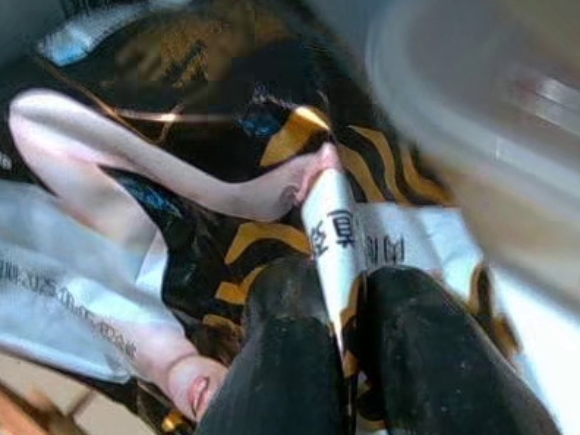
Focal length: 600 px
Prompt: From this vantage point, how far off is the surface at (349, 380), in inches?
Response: 3.0 in

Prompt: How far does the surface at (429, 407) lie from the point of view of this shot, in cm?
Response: 6.2 cm

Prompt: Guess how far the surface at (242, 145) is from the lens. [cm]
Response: 10.3 cm

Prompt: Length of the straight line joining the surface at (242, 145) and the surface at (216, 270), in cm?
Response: 2.4 cm

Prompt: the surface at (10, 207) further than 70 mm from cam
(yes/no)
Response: Yes

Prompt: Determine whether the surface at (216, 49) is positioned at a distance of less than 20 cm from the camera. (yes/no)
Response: Yes

